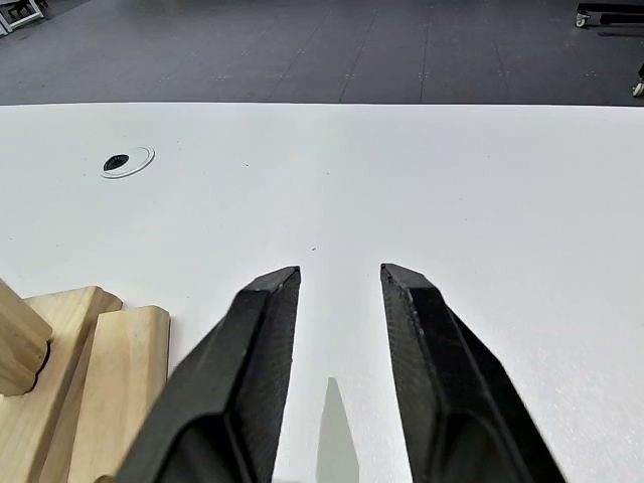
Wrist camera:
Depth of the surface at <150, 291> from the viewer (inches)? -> 9.1 inches.
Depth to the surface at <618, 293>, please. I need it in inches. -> 7.3 inches.
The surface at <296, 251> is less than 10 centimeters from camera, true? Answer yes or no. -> No.
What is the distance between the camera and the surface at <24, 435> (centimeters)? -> 15.4 centimeters.
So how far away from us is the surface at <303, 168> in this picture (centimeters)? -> 30.0 centimeters.
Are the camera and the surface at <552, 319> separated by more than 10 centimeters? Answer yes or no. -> Yes.
